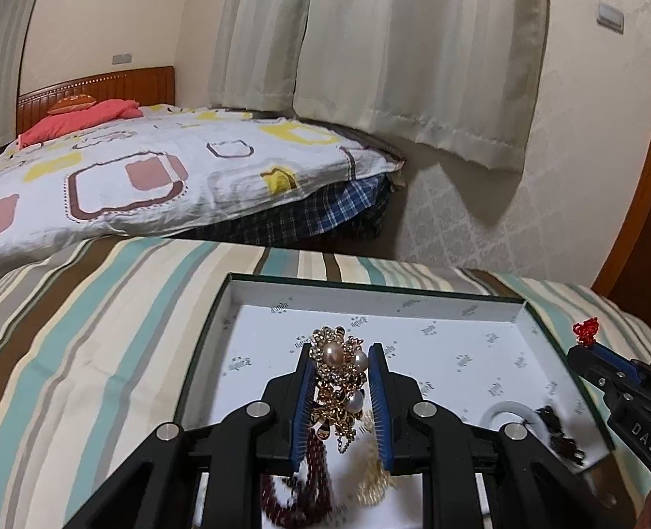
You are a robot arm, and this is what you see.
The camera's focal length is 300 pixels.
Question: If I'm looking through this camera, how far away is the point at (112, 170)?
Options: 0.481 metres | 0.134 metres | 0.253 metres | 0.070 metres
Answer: 0.481 metres

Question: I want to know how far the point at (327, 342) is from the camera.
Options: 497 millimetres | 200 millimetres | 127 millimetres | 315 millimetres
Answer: 127 millimetres

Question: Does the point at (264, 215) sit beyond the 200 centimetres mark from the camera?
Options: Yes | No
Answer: No

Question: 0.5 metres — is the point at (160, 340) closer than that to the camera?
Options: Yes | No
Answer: Yes

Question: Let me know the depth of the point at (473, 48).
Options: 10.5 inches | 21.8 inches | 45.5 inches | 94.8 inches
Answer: 21.8 inches

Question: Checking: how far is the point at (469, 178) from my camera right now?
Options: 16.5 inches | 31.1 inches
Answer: 31.1 inches

